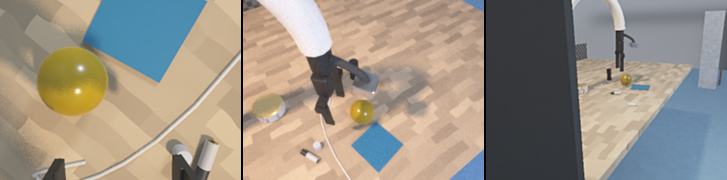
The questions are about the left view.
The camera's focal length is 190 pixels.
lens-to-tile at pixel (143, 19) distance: 19.9 cm.
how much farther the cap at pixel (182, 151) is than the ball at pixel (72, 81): 5.9 cm.
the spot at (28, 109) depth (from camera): 22.3 cm.
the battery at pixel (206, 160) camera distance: 21.3 cm.
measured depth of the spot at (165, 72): 20.7 cm.
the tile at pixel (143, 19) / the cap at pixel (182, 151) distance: 14.8 cm.
